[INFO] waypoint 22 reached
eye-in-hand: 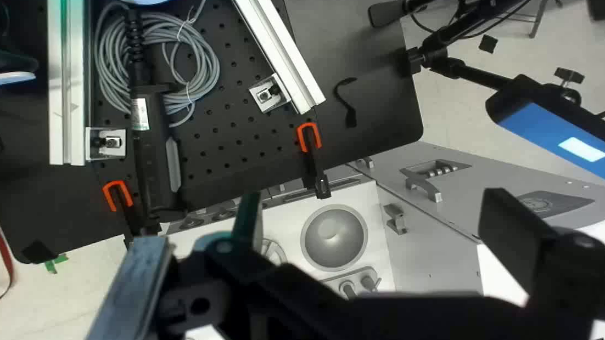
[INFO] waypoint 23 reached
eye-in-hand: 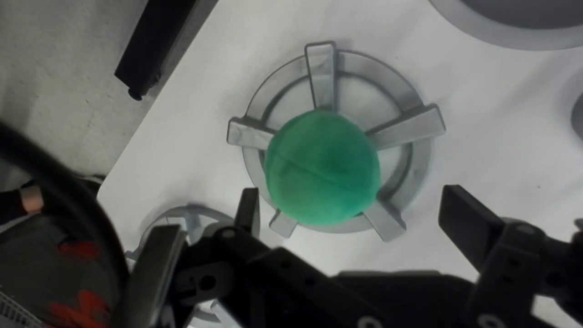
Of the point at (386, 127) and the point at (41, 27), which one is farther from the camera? point at (41, 27)
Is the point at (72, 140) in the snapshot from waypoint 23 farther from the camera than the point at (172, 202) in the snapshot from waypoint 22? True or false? true
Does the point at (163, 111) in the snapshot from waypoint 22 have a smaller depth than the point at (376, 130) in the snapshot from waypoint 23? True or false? false
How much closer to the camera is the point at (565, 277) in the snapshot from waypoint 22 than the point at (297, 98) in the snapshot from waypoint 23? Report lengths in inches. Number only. 5.6
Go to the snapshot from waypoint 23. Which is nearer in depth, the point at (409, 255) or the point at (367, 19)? point at (367, 19)
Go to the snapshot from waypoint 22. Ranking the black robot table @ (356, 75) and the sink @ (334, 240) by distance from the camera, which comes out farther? sink
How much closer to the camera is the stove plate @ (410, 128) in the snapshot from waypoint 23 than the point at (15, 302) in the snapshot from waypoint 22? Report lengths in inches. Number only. 43.7
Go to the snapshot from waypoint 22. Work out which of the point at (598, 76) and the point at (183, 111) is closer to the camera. point at (183, 111)
